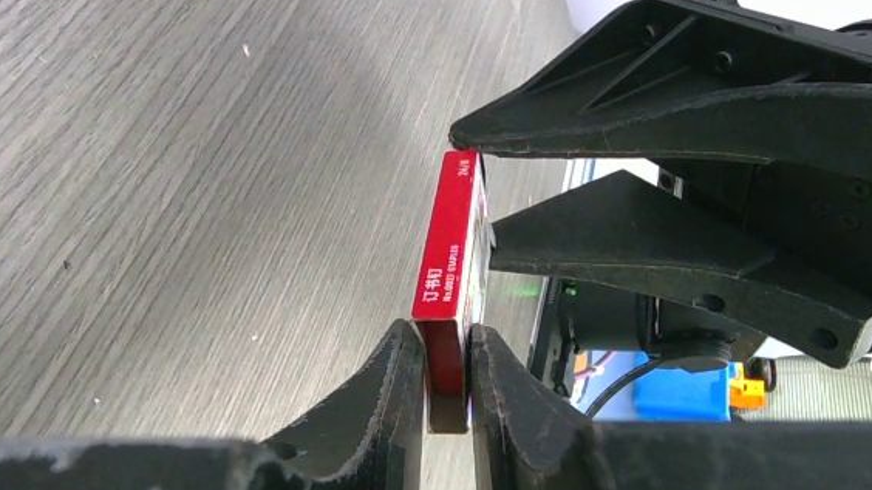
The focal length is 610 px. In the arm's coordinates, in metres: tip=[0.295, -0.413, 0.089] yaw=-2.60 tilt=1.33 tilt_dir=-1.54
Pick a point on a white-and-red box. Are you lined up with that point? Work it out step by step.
White-and-red box: pixel (450, 294)
Going straight down, the gripper lands at: (225, 335)
Gap right in the image: about -0.016 m (as if seen from straight overhead; perspective puts the point's pixel right of the landing spot)
Gap up in the image: about 0.008 m
Image right, in the arm's axes = (cos(yaw), sin(yaw)) = (cos(-2.60), sin(-2.60)) = (-0.857, -0.516)
Image up, in the arm's axes = (-sin(yaw), cos(yaw)) = (0.516, -0.857)
Move = gap right * image right + gap up * image up = -0.016 * (-0.857, -0.516) + 0.008 * (0.516, -0.857) = (0.018, 0.001) m
Target = tip + move = (0.295, -0.413) + (0.018, 0.001) = (0.313, -0.412) m
Distance to move = sqrt(0.018^2 + 0.001^2) = 0.018 m
Lined up (within 0.02 m)? 0.018 < 0.02, so yes
